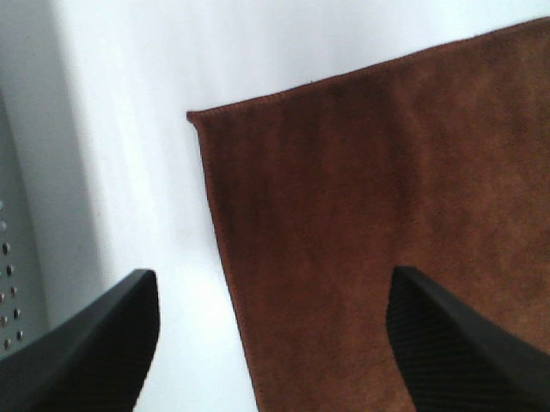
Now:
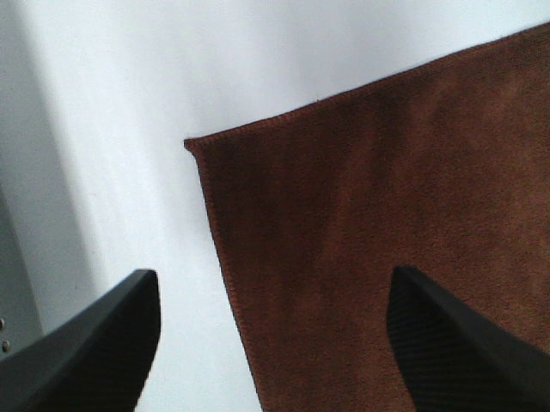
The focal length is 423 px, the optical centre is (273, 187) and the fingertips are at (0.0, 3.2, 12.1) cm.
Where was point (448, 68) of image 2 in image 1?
[428, 59]
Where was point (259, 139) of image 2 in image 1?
[256, 115]
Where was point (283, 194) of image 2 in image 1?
[277, 169]
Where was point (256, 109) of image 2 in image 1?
[254, 87]
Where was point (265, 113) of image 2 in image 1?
[262, 92]
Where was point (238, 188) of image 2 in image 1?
[236, 160]
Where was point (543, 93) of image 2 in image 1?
[512, 86]
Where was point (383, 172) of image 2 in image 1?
[370, 150]
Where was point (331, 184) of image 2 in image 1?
[322, 161]
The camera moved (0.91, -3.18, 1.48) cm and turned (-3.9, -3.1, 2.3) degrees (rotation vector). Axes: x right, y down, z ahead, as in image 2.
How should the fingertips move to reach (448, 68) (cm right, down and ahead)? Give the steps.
Match in image 1: (428, 59)
Lens distortion: small
With the camera's turn undone = (428, 59) rotated by (3.9, 3.1, -2.3) degrees = (453, 17)
Disparity in y = 17 - 68 = -51 px
Pixels from centre = 17 - 187 = -170 px
Depth = (focal length · move down - pixels from centre · move ahead) / disparity = (423 · (-3.18) - (-170) · 1.48) / (-51) = (-1345.14 - (-251.6)) / (-51) = -1093.54 / (-51) = 21.4 cm
Right of the camera ≈ 8.7 cm
Down from the camera ≈ -5.9 cm
Offset = (right, down, depth) - fingertips = (8.7, -5.9, 21.4) - (0.0, 3.2, 12.1) = (8.7, -9.1, 9.3) cm
Between the fingers? no
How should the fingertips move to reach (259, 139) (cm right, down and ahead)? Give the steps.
Match in image 1: (256, 115)
Lens distortion: small
With the camera's turn undone = (256, 115) rotated by (3.9, 3.1, -2.3) degrees = (275, 85)
Disparity in y = 85 - 139 = -54 px
Pixels from centre = 85 - 187 = -102 px
Depth = (focal length · move down - pixels from centre · move ahead) / disparity = (423 · (-3.18) - (-102) · 1.48) / (-54) = (-1345.14 - (-150.96)) / (-54) = -1194.18 / (-54) = 22.1 cm
Right of the camera = (x - centre x) · depth / focal length = (259 - 273) · 22.1 / 423 = -0.7 cm
Down from the camera = (y - centre y) · depth / focal length = (139 - 187) · 22.1 / 423 = -2.5 cm
Offset = (right, down, depth) - fingertips = (-0.7, -2.5, 22.1) - (0.0, 3.2, 12.1) = (-0.7, -5.7, 10.0) cm
Between the fingers? no
